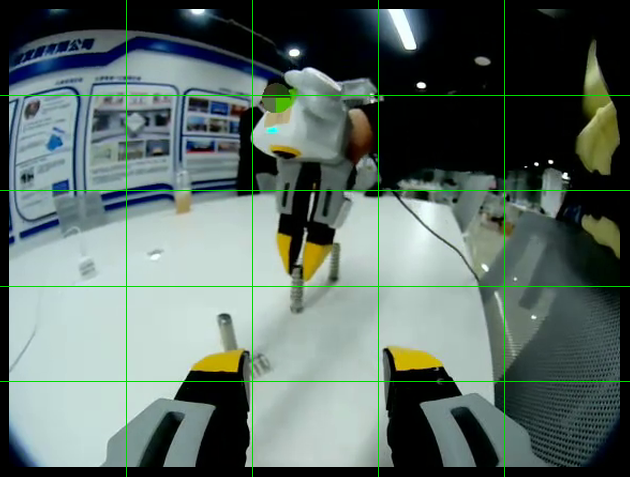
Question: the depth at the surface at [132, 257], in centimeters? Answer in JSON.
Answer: {"result_cm": 36.9}

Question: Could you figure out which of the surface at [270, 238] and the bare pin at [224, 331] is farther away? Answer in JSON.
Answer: {"result": "surface at [270, 238]"}

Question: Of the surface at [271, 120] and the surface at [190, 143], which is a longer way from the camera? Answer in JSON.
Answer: {"result": "surface at [190, 143]"}

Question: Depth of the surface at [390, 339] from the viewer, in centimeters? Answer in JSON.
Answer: {"result_cm": 21.3}

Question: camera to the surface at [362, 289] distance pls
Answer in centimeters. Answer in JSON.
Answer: {"result_cm": 31.5}

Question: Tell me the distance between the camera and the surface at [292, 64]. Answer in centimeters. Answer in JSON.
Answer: {"result_cm": 288.2}

